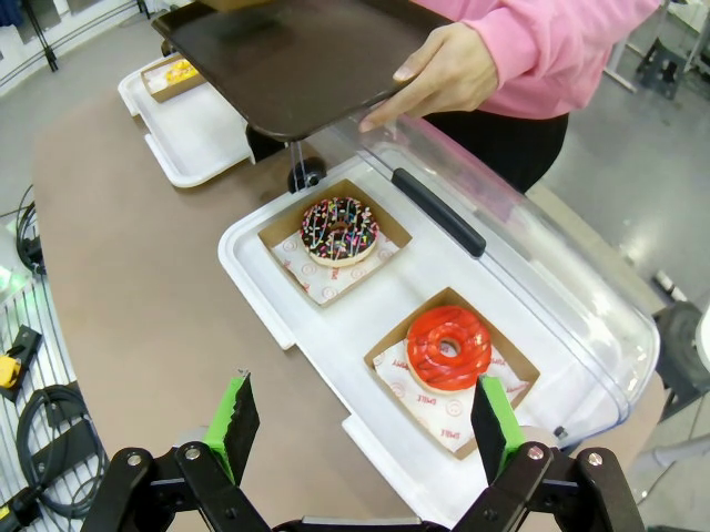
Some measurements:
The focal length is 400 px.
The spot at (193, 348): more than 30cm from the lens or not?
Yes

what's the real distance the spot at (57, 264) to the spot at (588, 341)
Around 76cm

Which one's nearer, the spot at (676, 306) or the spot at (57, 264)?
The spot at (57, 264)

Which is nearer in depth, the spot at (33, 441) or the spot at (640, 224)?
The spot at (33, 441)

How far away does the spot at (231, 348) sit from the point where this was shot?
Around 44cm

